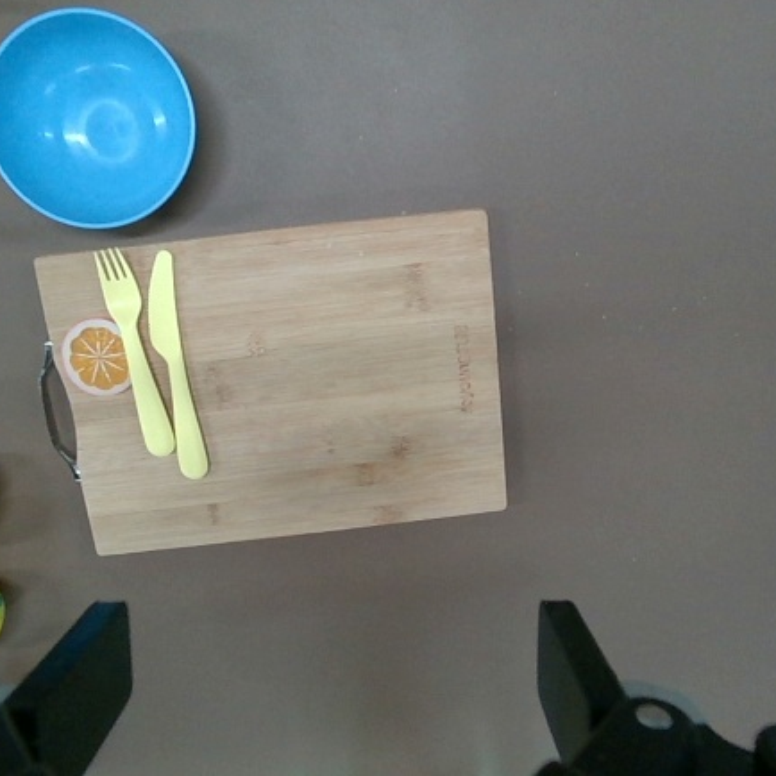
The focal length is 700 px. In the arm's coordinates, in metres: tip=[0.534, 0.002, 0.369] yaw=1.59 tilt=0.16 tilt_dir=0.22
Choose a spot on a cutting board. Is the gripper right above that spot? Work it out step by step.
Cutting board: at (340, 342)
Going straight down, the gripper lands at: (348, 319)
Gap right in the picture ≈ -0.006 m
Gap up in the picture ≈ -0.017 m
Picture right, in the arm's axes = (cos(yaw), sin(yaw)) = (cos(1.59), sin(1.59)) = (-0.019, 1.000)
Picture up, in the arm's axes = (-sin(yaw), cos(yaw)) = (-1.000, -0.019)
Move = gap right * picture right + gap up * picture up = -0.006 * (-0.019, 1.000) + (-0.017) * (-1.000, -0.019) = (0.017, -0.006) m
New position = tip + move = (0.534, 0.002) + (0.017, -0.006) = (0.551, -0.004) m
Length of the move = sqrt(0.017^2 + (-0.006)^2) = 0.018 m
Lined up (within 0.02 m)? 0.018 < 0.02, so yes
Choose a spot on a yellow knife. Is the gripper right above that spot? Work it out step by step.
Yellow knife: at (161, 297)
Going straight down, the gripper lands at: (348, 319)
Gap right in the picture ≈ -0.135 m
Gap up in the picture ≈ 0.021 m
Picture right, in the arm's axes = (cos(yaw), sin(yaw)) = (cos(1.59), sin(1.59)) = (-0.019, 1.000)
Picture up, in the arm's axes = (-sin(yaw), cos(yaw)) = (-1.000, -0.019)
Move = gap right * picture right + gap up * picture up = -0.135 * (-0.019, 1.000) + 0.021 * (-1.000, -0.019) = (-0.018, -0.135) m
New position = tip + move = (0.534, 0.002) + (-0.018, -0.135) = (0.516, -0.133) m
Length of the move = sqrt((-0.018)^2 + (-0.135)^2) = 0.136 m
Lined up (within 0.02 m)? 0.136 >= 0.02, so no
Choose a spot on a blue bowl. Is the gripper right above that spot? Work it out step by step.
Blue bowl: at (84, 101)
Going straight down, the gripper lands at: (348, 319)
Gap right in the picture ≈ -0.175 m
Gap up in the picture ≈ 0.157 m
Picture right, in the arm's axes = (cos(yaw), sin(yaw)) = (cos(1.59), sin(1.59)) = (-0.019, 1.000)
Picture up, in the arm's axes = (-sin(yaw), cos(yaw)) = (-1.000, -0.019)
Move = gap right * picture right + gap up * picture up = -0.175 * (-0.019, 1.000) + 0.157 * (-1.000, -0.019) = (-0.154, -0.178) m
New position = tip + move = (0.534, 0.002) + (-0.154, -0.178) = (0.380, -0.176) m
Length of the move = sqrt((-0.154)^2 + (-0.178)^2) = 0.235 m
Lined up (within 0.02 m)? 0.235 >= 0.02, so no
